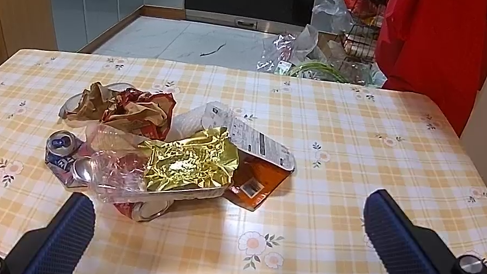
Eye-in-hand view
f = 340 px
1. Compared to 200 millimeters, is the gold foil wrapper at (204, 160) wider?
no
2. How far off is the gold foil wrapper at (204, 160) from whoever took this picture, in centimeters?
44.5 centimeters
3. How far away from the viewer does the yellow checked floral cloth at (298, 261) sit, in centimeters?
41.4 centimeters
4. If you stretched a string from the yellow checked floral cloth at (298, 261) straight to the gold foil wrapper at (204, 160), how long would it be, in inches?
7.5 inches
